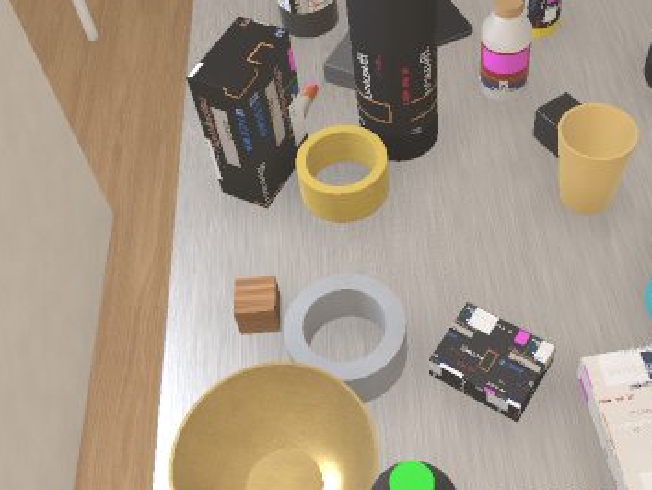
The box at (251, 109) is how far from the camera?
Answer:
Close to 0.829 m.
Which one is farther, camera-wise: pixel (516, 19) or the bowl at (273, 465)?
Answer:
The farther one is pixel (516, 19).
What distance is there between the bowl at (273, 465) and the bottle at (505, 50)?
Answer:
It comes to 0.498 m.
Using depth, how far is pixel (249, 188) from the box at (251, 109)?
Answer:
It comes to 0.116 m.
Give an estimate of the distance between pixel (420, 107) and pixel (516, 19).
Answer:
I get 0.146 m.
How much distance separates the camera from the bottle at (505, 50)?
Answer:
The camera is 0.930 m from the bottle at (505, 50).
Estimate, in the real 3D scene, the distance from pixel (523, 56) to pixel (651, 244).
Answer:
Roughly 0.248 m.
